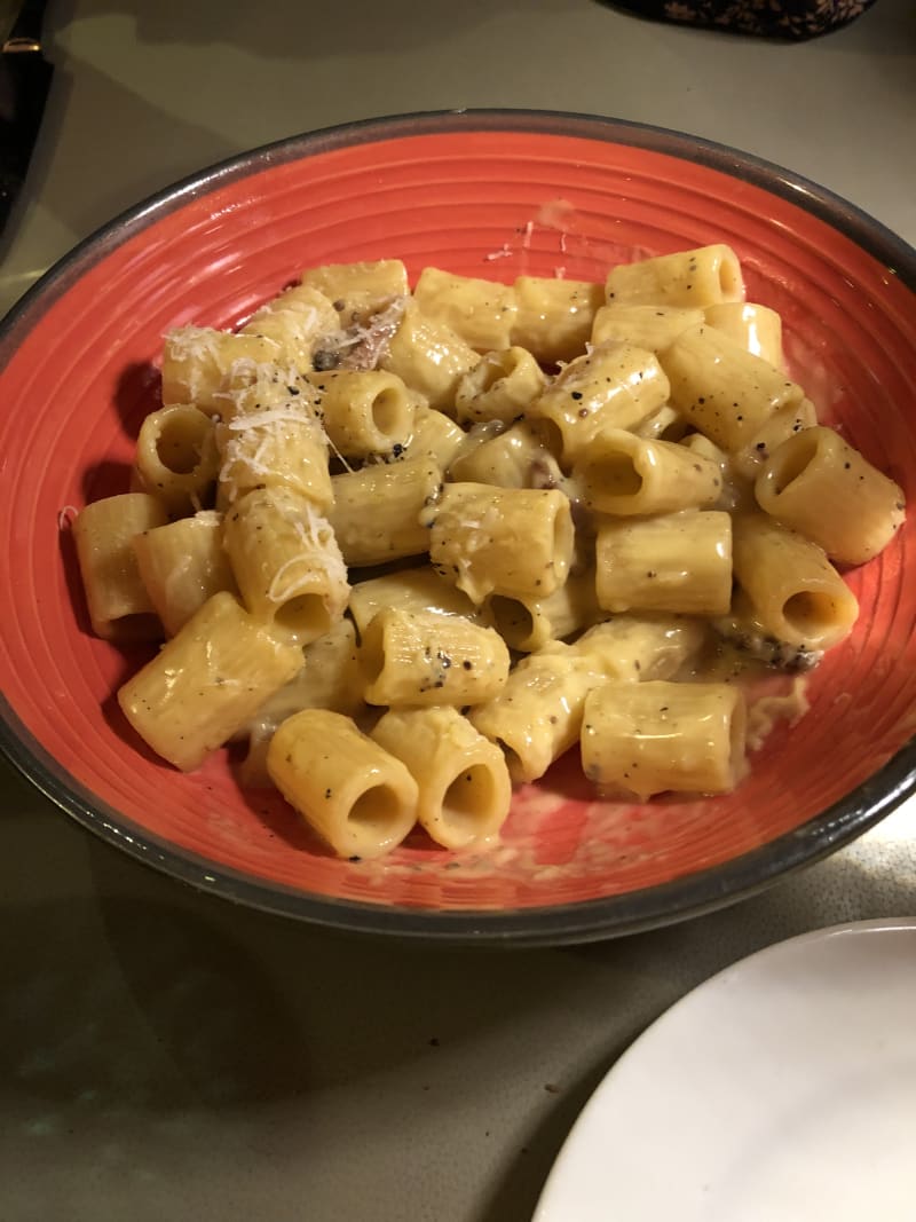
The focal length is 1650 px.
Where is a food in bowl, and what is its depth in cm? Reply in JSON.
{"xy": [482, 543], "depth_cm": 33.2}
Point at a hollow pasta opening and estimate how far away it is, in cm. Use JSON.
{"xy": [470, 804], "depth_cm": 32.2}
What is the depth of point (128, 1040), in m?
0.311
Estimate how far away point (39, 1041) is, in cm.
31.2
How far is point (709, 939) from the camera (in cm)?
32.0
